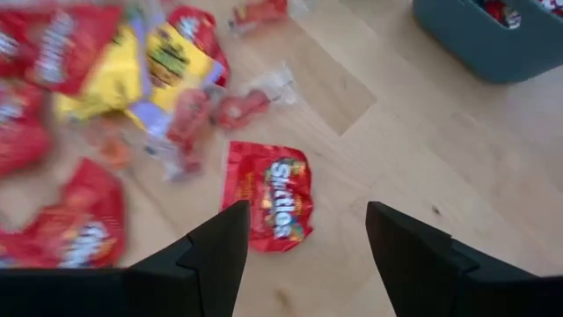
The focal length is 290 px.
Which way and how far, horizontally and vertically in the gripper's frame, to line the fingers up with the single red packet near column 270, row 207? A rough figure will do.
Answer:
Left: 2 centimetres, then down: 5 centimetres.
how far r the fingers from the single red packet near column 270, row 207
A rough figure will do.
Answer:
9 centimetres.
